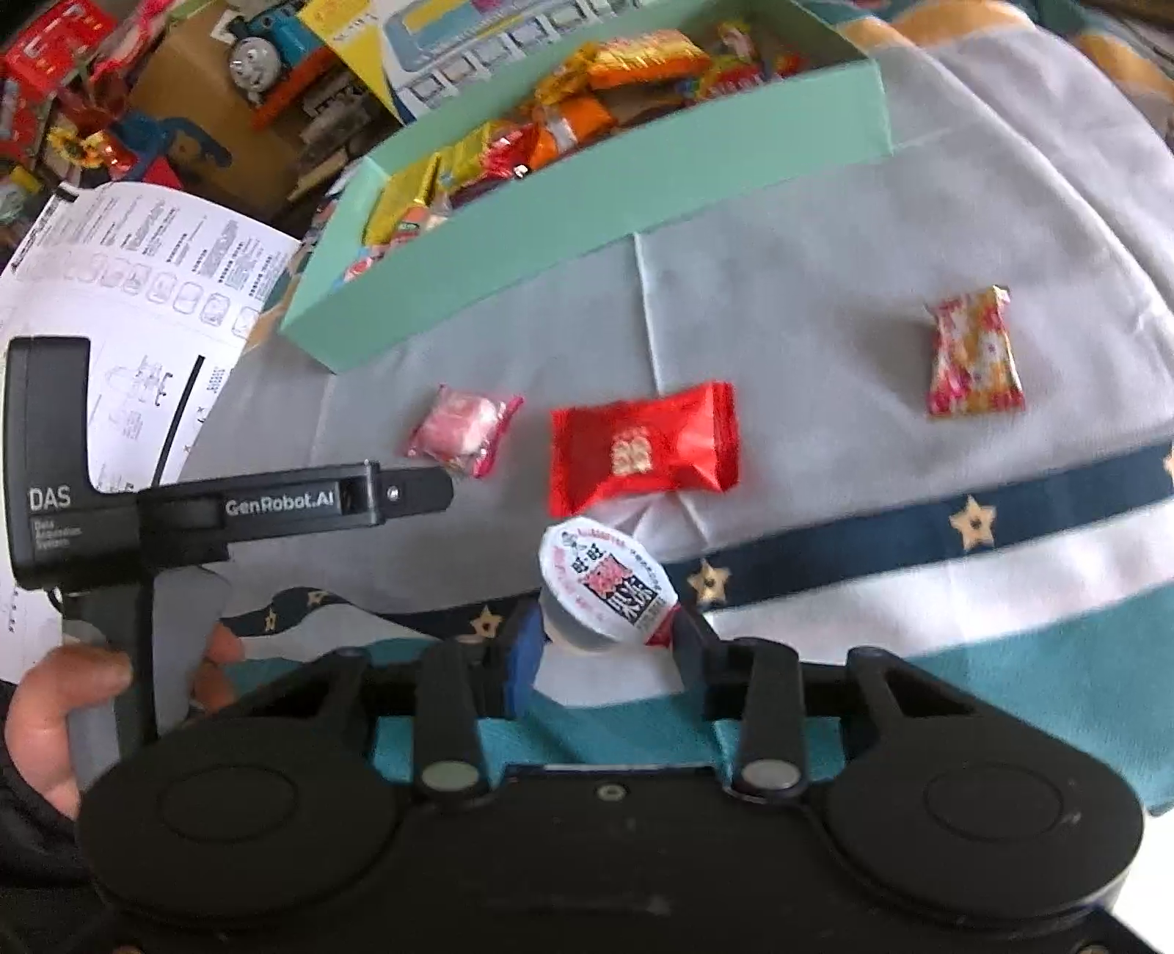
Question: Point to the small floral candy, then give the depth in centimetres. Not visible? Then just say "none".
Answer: (972, 357), 15 centimetres

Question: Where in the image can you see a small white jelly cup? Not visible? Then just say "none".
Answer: (604, 587)

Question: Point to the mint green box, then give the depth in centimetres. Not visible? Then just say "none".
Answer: (587, 197), 25 centimetres

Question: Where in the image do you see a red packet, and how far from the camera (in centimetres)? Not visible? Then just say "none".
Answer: (646, 448), 19 centimetres

